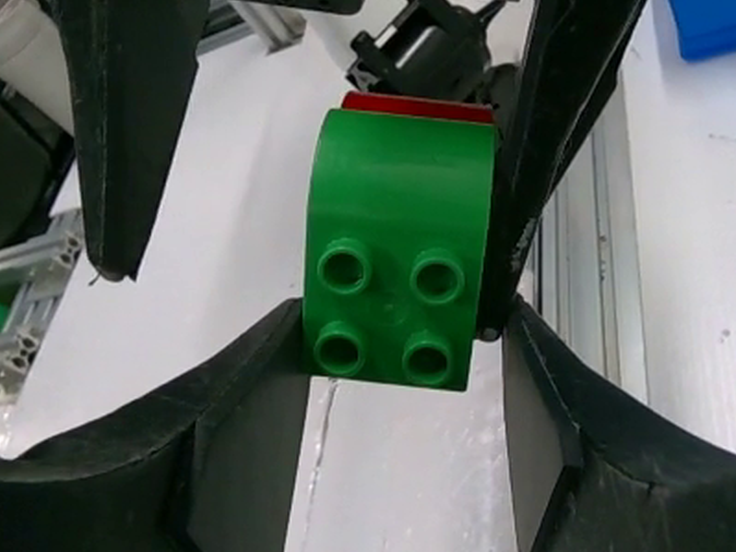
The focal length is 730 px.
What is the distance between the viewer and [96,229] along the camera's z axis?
142 millimetres

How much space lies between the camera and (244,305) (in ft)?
2.002

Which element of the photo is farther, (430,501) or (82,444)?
(430,501)

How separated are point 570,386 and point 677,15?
45.1 centimetres

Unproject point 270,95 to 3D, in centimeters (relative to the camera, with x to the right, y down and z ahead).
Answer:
(-10.3, -19.2, 76.7)

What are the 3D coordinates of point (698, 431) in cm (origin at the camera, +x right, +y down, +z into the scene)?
(17.3, 8.1, 37.0)

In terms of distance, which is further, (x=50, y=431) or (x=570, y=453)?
(x=50, y=431)

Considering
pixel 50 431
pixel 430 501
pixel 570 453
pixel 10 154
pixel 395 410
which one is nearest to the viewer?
pixel 570 453

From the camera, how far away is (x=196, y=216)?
2.355 ft

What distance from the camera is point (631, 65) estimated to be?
526 millimetres

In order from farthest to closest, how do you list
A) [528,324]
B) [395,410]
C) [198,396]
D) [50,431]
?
[50,431], [395,410], [528,324], [198,396]

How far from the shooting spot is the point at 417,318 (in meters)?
0.132

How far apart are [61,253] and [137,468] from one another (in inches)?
30.41

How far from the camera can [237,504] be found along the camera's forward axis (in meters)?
0.099

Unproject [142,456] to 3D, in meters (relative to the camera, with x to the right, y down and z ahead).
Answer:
(-0.022, 0.017, 0.074)

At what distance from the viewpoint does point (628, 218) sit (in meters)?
0.461

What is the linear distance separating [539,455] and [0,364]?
728 millimetres

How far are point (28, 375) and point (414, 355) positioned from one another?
2.225 ft

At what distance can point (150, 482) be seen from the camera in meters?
0.070

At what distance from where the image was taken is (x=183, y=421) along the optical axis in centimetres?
8.8

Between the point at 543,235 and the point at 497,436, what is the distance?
0.147 m

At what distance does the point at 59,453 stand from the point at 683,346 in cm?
38.3
